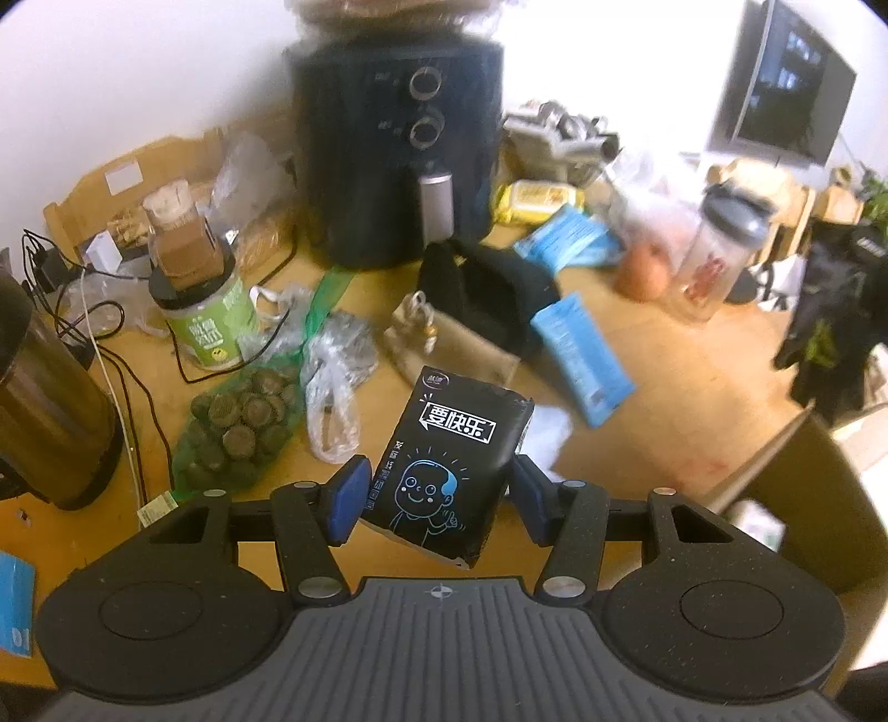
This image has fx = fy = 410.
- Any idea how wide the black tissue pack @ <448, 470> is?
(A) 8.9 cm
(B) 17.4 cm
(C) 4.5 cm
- (C) 4.5 cm
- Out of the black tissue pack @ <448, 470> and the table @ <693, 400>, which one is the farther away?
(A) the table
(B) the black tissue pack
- (A) the table
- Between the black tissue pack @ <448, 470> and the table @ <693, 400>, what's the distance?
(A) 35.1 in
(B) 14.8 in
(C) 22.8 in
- (B) 14.8 in
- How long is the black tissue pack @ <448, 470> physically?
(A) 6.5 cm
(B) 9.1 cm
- (A) 6.5 cm
